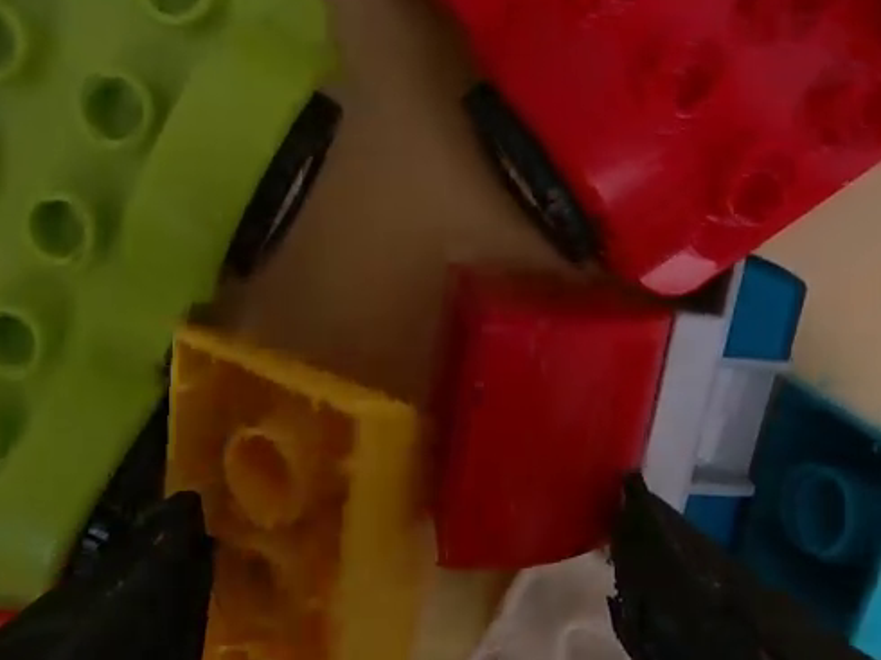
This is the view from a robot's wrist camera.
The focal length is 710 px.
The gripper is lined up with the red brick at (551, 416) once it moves 0.018m to the right and 0.018m up.
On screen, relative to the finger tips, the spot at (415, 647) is lower.
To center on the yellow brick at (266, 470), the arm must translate left.
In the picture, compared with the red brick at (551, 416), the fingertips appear lower.
